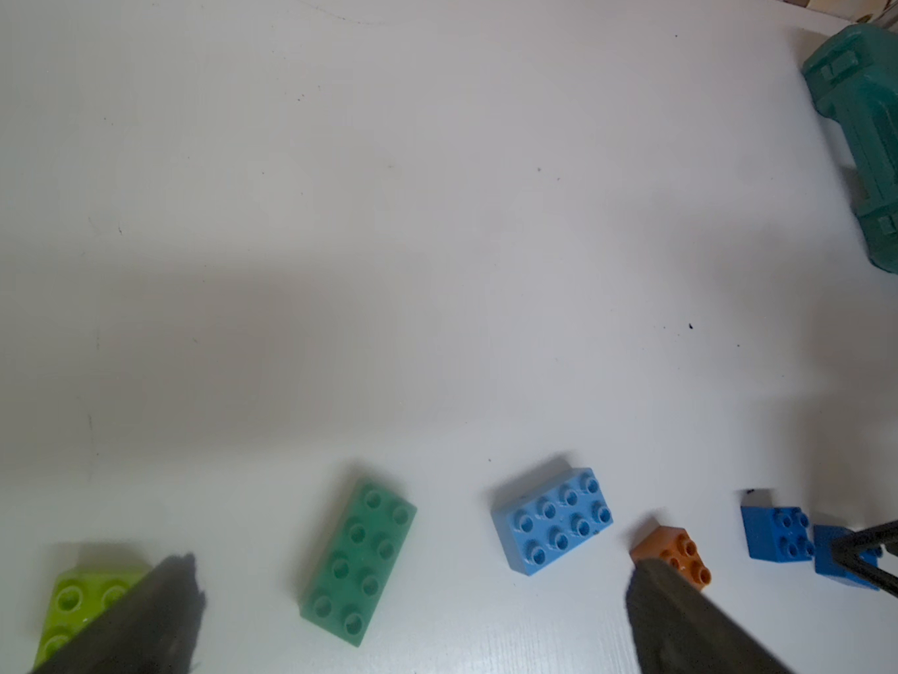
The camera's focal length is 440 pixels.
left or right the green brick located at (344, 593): left
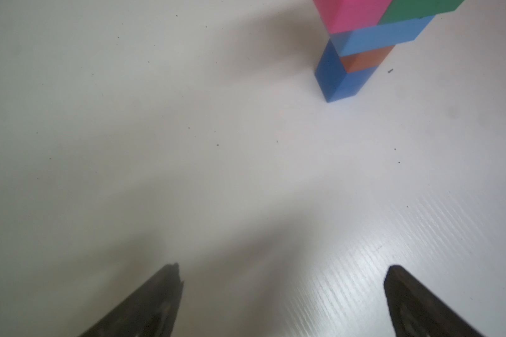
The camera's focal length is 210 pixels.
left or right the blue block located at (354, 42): right
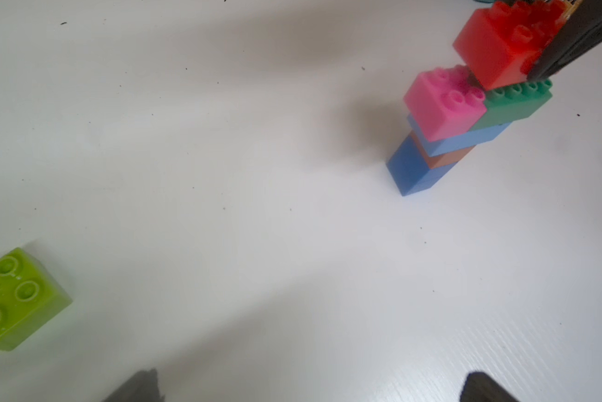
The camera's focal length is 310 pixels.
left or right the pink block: right
